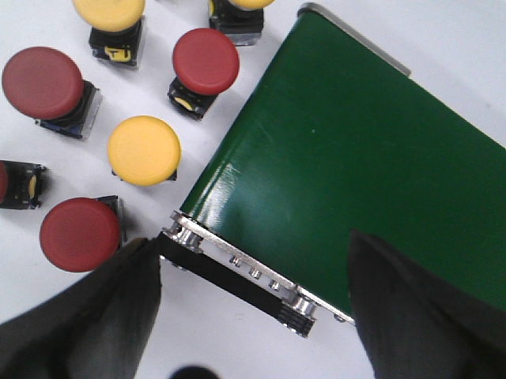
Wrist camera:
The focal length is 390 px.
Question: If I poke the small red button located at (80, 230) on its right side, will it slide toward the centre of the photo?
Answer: no

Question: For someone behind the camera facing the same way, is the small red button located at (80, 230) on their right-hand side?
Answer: no

